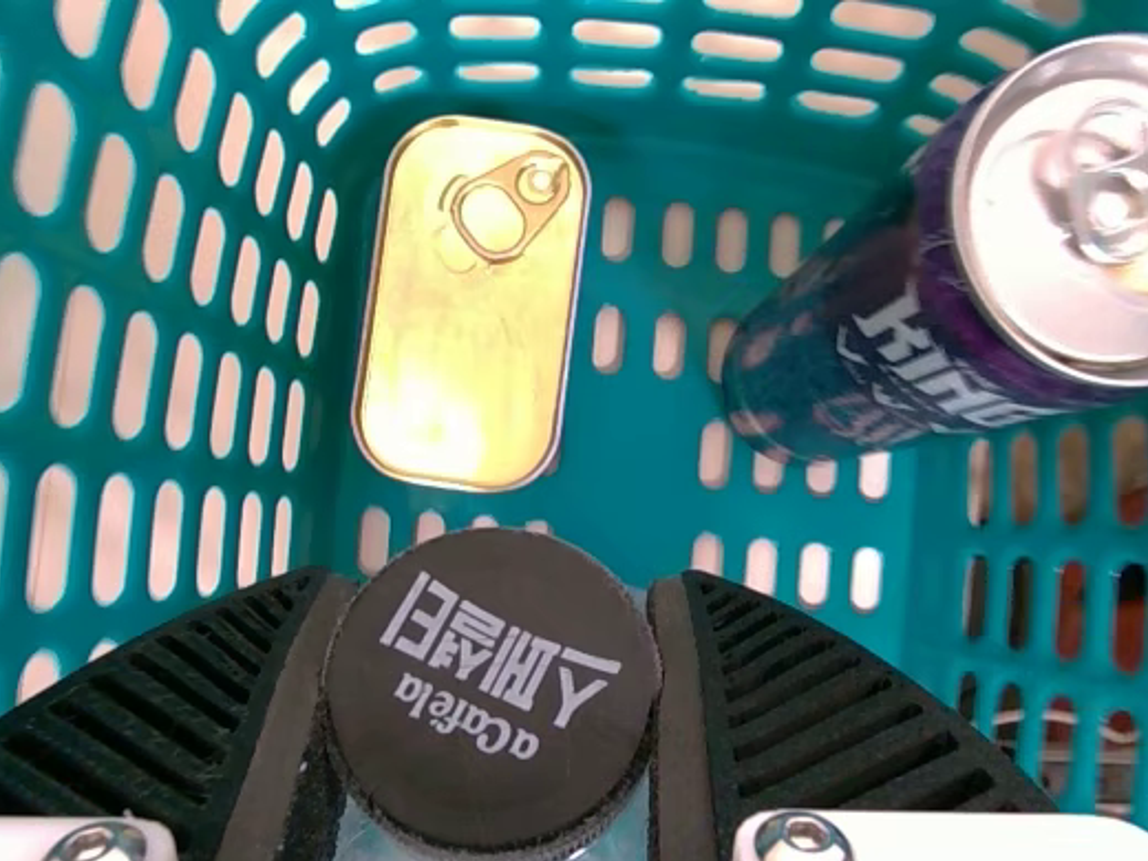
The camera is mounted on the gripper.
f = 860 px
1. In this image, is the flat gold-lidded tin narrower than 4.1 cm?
no
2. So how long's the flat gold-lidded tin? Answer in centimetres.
The overall length of the flat gold-lidded tin works out to 10 cm.
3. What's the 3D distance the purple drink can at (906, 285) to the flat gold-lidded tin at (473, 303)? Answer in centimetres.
The estimated distance from the flat gold-lidded tin to the purple drink can is 12 cm.
